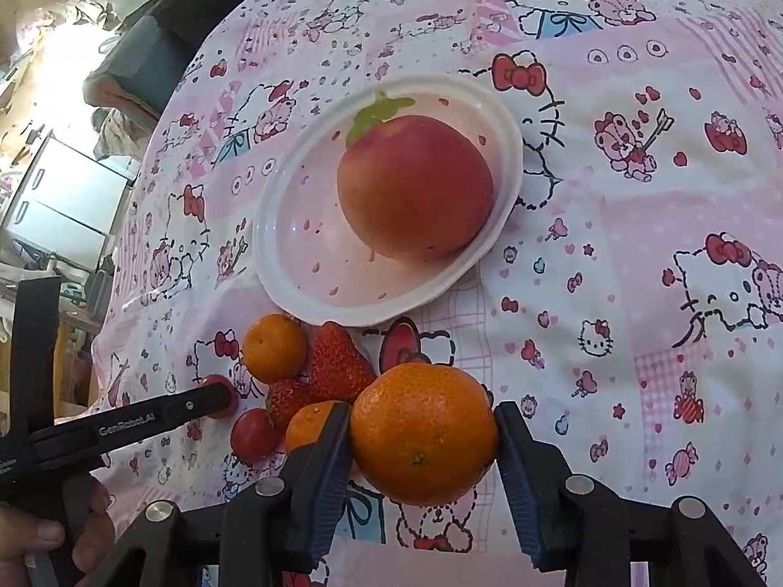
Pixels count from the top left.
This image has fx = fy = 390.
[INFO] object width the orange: 41 mm
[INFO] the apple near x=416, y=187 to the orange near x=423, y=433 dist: 120 mm
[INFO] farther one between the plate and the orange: the plate
